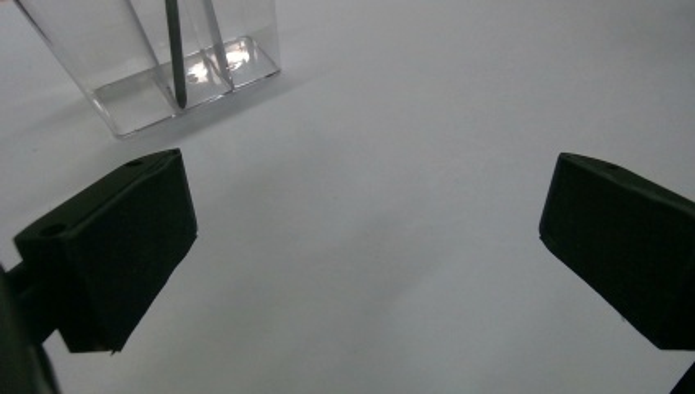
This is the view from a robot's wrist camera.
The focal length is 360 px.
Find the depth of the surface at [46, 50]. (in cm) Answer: Depth: 27.8 cm.
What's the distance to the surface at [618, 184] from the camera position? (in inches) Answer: It's 2.7 in away.
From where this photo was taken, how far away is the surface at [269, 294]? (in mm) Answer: Looks like 185 mm.
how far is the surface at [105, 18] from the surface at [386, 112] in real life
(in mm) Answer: Estimated: 174 mm.
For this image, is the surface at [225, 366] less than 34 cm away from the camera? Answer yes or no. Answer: yes
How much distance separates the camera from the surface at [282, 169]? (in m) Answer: That's 0.227 m.
